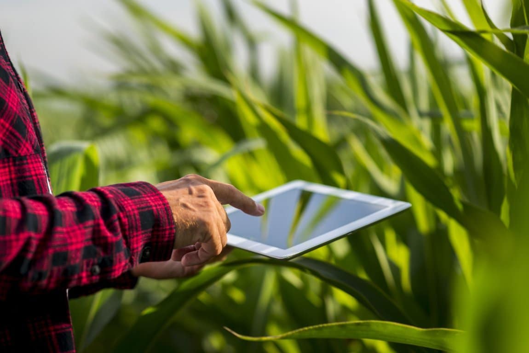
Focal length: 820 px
Let me check the distance from the tablet at (305, 218) to the surface at (91, 228). Give it in cm.
Answer:
My estimate is 31.5 cm.
How do the tablet and the surface at (76, 217) compare, which is closer to the camera?
Answer:
the surface at (76, 217)
How far away does the surface at (406, 287) sit from the point where this was shot? Give it in cm.
Answer:
Looks like 113.9 cm.
